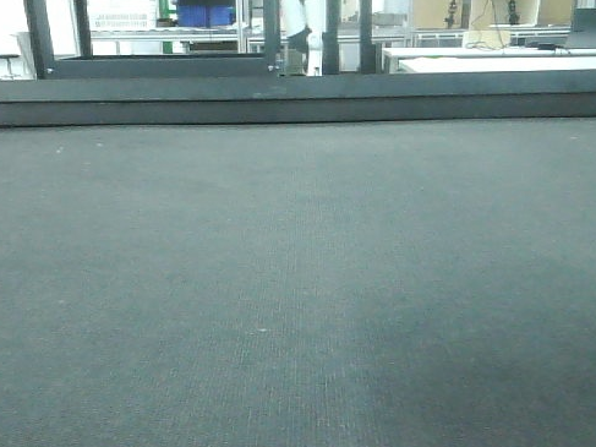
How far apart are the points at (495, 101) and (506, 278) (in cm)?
70.7
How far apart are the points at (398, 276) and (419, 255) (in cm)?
4.7
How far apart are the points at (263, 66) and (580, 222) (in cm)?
145.5
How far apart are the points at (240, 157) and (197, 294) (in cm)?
43.3
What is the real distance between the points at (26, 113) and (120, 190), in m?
0.527
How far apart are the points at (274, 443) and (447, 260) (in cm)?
26.4
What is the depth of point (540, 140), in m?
0.895
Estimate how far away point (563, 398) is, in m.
0.311
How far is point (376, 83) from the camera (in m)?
1.044
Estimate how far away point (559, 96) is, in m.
1.033
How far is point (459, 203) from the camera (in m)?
0.630
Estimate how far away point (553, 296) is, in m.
0.419
